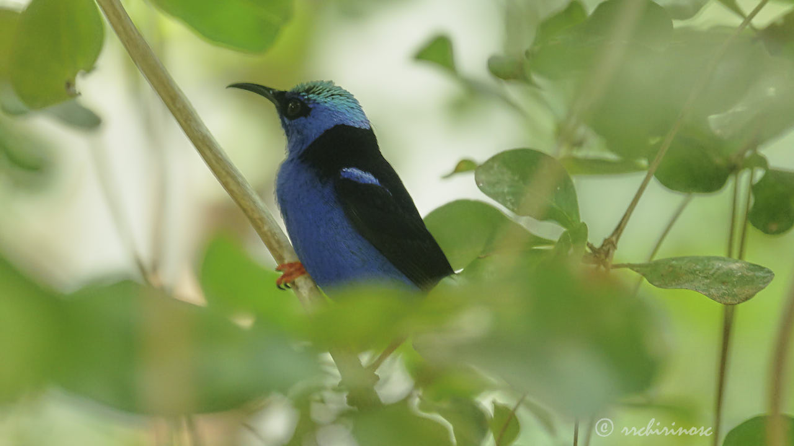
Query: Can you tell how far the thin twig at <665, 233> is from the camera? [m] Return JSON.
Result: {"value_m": 0.301}
